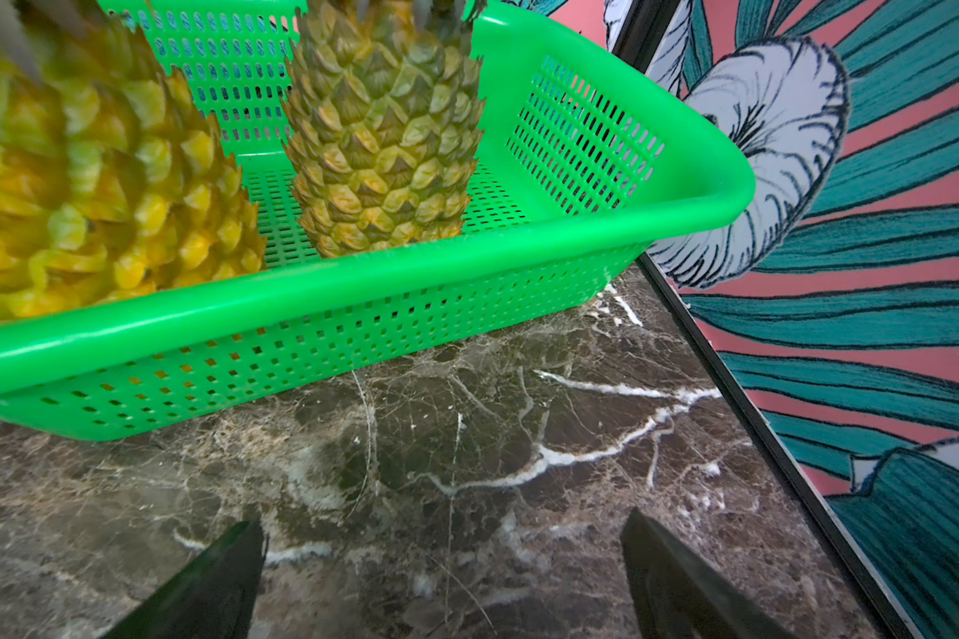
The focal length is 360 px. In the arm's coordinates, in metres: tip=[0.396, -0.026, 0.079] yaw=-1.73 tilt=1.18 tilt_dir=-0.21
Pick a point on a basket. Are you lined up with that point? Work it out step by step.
Basket: at (317, 302)
Going straight down, the gripper lands at: (415, 582)
Offset right in the picture ≈ -0.038 m
Offset up in the picture ≈ 0.042 m
Picture right, in the arm's axes = (cos(yaw), sin(yaw)) = (cos(-1.73), sin(-1.73)) = (-0.159, -0.987)
Picture up, in the arm's axes = (-sin(yaw), cos(yaw)) = (0.987, -0.159)
Move = offset right × picture right + offset up × picture up = -0.038 × (-0.159, -0.987) + 0.042 × (0.987, -0.159) = (0.047, 0.031) m
Target = tip + move = (0.396, -0.026) + (0.047, 0.031) = (0.443, 0.005) m
Length of the move = √(0.047² + 0.031²) = 0.056 m
Lined up (within 0.02 m)? 0.056 ≥ 0.02, so no
